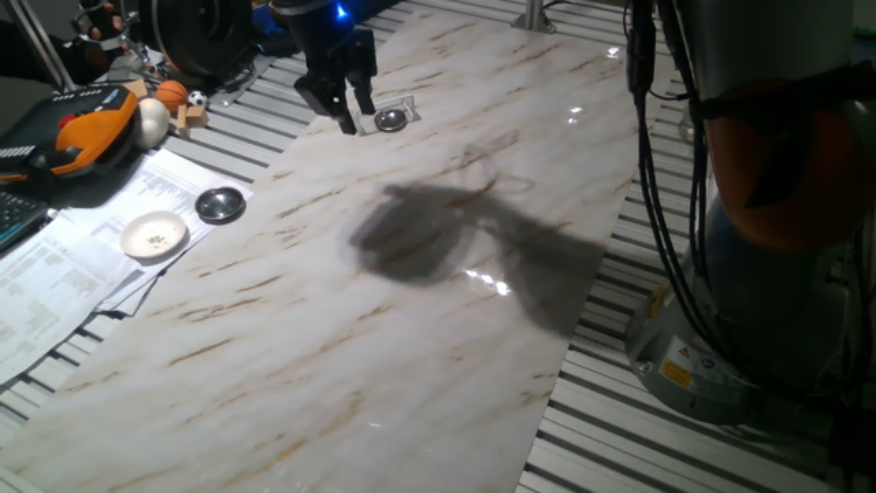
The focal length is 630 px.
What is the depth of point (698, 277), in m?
0.686
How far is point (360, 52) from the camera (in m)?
0.826
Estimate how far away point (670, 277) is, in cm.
72.8
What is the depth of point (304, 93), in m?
0.759
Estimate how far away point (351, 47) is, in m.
0.776
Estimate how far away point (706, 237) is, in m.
0.690
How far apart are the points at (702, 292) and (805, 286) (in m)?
0.099
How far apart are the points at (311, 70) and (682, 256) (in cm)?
48.3
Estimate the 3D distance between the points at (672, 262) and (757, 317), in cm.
10.9
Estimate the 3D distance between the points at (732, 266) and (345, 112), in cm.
49.1
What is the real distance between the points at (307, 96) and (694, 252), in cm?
48.6
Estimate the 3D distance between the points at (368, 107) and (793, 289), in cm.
55.5
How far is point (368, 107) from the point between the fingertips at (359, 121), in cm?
2.4
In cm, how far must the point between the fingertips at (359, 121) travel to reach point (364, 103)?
2.6
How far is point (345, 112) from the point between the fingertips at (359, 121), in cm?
4.5
